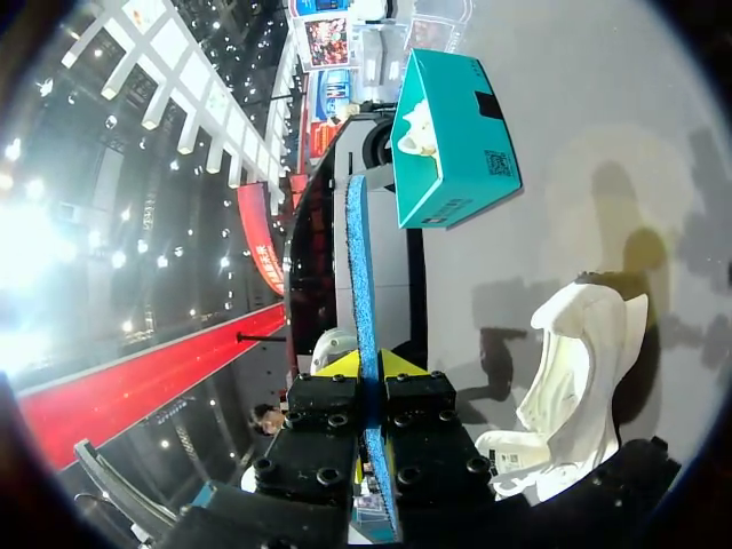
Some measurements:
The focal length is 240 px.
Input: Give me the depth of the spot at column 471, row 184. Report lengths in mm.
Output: About 318 mm.
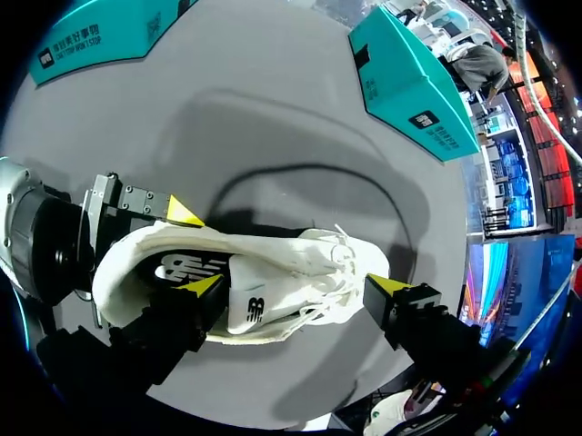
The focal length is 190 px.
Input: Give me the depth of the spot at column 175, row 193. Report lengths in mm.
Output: About 174 mm.
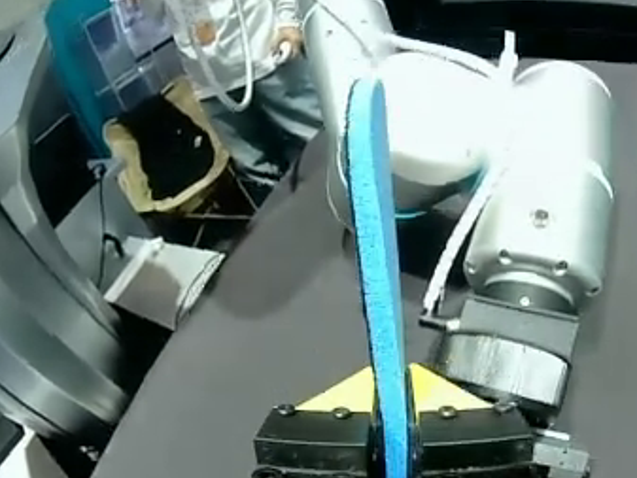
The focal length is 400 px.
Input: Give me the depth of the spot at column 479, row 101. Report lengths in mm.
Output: About 253 mm.
